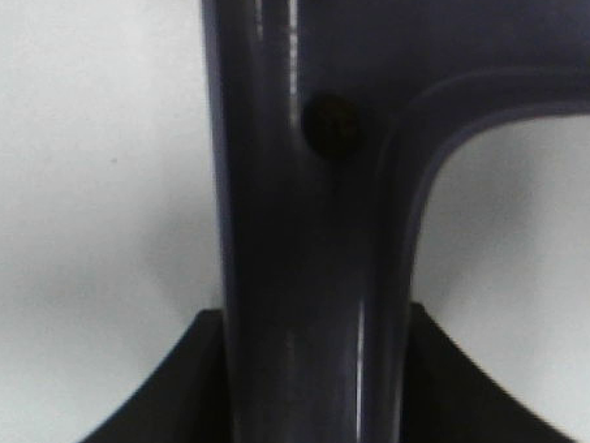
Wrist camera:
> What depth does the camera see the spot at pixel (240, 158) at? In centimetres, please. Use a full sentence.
In camera coordinates, the spot at pixel (240, 158) has a depth of 11.1 cm.
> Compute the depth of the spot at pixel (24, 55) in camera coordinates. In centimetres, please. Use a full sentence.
The spot at pixel (24, 55) appears at a camera distance of 11.1 cm.
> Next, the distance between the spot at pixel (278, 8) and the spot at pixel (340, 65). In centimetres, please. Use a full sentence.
The distance of the spot at pixel (278, 8) from the spot at pixel (340, 65) is about 1.4 cm.
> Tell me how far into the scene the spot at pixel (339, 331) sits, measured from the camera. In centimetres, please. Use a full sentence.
Along the camera's viewing axis, the spot at pixel (339, 331) is 12.2 cm out.
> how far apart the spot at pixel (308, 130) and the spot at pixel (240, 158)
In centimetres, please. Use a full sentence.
The straight-line distance between the spot at pixel (308, 130) and the spot at pixel (240, 158) is 1.3 cm.
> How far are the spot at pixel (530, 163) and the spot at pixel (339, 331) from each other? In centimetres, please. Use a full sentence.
The Euclidean distance from the spot at pixel (530, 163) to the spot at pixel (339, 331) measures 4.7 cm.
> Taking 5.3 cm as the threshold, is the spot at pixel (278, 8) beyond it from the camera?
Yes
